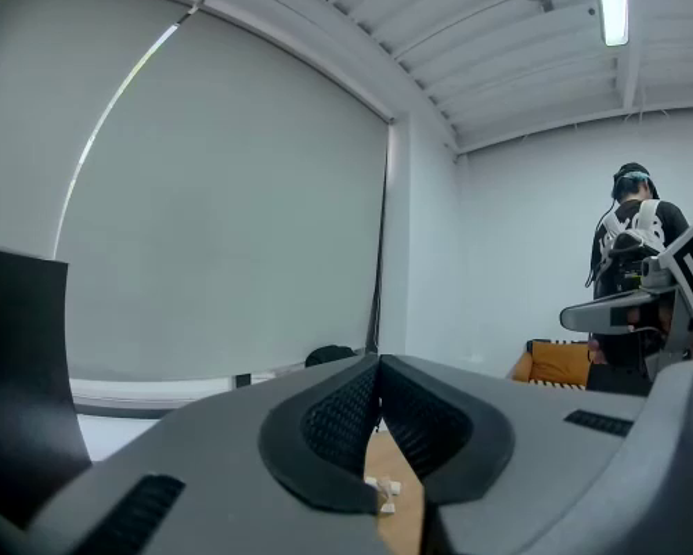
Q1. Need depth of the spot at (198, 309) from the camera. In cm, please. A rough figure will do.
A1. 78 cm

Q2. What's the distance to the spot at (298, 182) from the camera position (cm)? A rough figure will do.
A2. 104 cm

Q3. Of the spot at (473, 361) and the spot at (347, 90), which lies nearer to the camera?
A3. the spot at (347, 90)

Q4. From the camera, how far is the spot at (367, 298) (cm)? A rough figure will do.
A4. 144 cm

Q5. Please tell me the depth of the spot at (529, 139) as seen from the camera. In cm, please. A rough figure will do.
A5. 137 cm

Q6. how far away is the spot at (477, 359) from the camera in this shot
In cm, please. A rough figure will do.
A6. 176 cm

